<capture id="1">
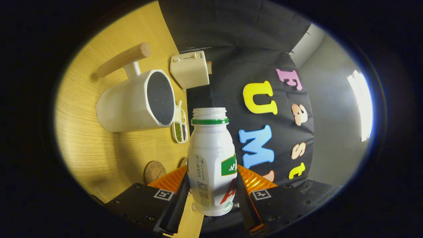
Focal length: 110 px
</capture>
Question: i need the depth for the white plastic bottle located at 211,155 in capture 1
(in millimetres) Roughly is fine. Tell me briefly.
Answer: About 86 mm from the camera.

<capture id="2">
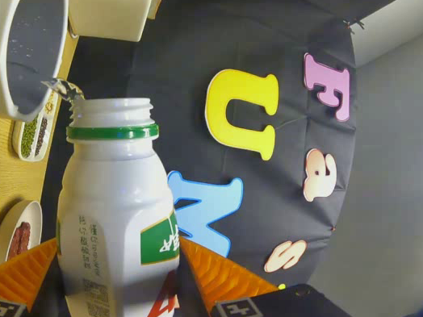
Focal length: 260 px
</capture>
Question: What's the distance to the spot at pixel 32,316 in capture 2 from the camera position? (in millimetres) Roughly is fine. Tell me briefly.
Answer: Approximately 56 mm.

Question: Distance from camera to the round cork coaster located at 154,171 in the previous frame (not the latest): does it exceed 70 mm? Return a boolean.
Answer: True

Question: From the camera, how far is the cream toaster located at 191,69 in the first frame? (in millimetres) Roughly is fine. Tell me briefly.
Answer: Around 368 mm.

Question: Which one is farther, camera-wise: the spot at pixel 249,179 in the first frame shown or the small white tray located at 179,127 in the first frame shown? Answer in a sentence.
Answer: The small white tray located at 179,127 in the first frame shown is more distant.

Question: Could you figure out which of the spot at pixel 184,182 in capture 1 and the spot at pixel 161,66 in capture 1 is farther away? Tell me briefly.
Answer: Farther: the spot at pixel 161,66 in capture 1

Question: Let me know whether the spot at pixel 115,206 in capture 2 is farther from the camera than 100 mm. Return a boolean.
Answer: False

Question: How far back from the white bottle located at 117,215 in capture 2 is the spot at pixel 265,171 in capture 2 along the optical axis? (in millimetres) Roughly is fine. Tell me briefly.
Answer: 705 mm behind.

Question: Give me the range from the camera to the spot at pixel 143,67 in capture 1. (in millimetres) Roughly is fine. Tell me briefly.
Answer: 192 mm.

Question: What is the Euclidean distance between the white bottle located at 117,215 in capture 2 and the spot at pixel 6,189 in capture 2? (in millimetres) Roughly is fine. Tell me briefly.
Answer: roughly 278 mm

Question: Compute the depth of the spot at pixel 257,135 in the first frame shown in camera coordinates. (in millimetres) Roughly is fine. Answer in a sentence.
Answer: Its depth is about 654 mm.

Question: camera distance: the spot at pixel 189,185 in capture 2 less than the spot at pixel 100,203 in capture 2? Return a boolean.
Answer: False

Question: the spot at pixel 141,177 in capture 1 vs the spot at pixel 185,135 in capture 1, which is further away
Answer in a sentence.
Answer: The farther one is the spot at pixel 185,135 in capture 1.

